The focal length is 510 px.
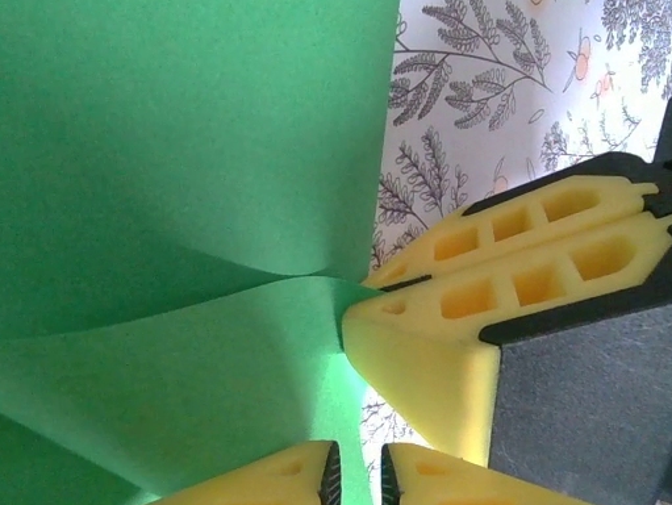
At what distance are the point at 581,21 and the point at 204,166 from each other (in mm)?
157

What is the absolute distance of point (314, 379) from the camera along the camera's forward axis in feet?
0.355

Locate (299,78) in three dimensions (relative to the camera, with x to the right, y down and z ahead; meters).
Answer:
(-0.007, -0.032, 0.096)

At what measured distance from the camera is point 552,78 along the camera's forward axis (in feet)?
0.565

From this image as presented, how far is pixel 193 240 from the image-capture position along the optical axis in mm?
87

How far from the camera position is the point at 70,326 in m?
0.075

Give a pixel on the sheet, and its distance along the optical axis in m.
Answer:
[165,133], 0.079 m

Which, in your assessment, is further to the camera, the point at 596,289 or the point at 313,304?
the point at 313,304

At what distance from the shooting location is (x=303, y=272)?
0.106 metres

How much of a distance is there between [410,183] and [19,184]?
0.085 meters

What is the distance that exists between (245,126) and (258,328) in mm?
35

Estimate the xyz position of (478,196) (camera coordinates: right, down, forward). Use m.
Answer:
(0.042, -0.017, 0.152)

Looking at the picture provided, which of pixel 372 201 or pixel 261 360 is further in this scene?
pixel 372 201

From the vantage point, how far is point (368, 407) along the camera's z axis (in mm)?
134

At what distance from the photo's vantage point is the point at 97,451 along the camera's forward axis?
0.253 feet

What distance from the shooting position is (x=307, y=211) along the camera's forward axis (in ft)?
0.340

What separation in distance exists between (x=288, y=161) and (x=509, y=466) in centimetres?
7.0

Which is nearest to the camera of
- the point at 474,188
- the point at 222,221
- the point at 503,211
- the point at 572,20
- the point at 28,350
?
the point at 28,350
